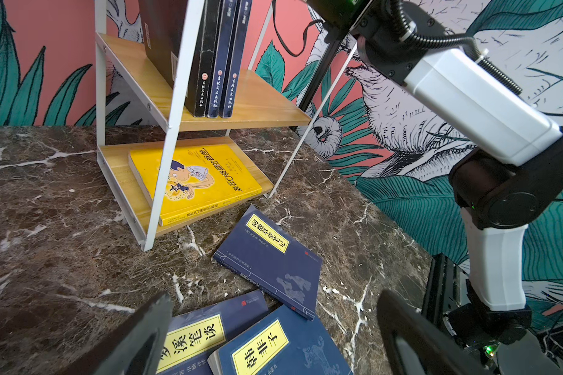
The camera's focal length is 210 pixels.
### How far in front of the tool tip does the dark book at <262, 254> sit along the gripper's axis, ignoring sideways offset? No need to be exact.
roughly 23 centimeters

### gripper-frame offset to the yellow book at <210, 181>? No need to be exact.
left 11 centimeters / down 9 centimeters / forward 30 centimeters

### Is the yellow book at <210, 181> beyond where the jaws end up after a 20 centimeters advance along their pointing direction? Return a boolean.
true

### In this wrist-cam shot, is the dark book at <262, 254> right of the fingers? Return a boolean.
false

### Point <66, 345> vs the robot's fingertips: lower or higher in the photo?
lower

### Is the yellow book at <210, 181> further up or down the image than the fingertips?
up

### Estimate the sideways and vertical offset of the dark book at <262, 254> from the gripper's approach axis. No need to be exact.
left 1 centimeter / down 20 centimeters

